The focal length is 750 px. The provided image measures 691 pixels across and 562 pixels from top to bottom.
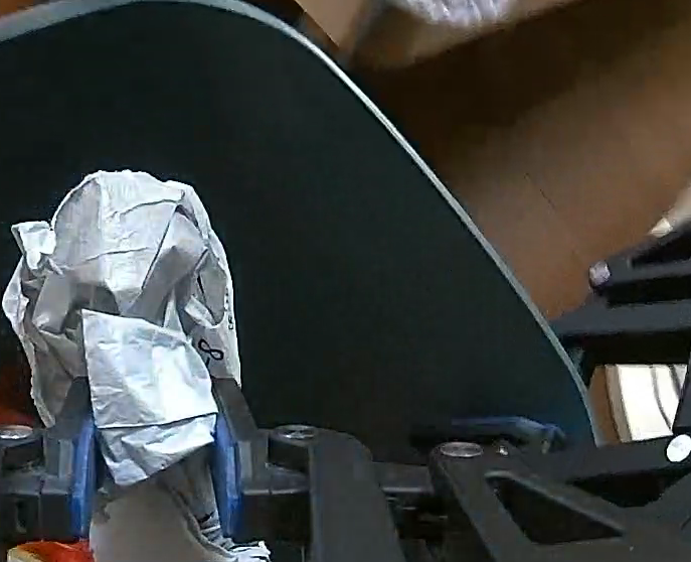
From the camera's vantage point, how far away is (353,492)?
0.299 ft

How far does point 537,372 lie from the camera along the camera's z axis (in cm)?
30.5

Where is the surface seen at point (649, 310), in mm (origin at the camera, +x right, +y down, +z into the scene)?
(124, 14, 284)

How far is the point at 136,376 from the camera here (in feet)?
0.393

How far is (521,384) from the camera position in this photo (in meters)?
0.312

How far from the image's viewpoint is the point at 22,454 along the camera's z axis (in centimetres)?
9.7

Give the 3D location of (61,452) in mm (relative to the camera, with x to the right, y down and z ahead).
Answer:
(-41, 26, 102)

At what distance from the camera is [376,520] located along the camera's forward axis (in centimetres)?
8.4

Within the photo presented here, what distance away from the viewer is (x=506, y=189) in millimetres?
747

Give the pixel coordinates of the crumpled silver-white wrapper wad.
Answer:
[138, 321]

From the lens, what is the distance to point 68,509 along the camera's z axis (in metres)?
0.094
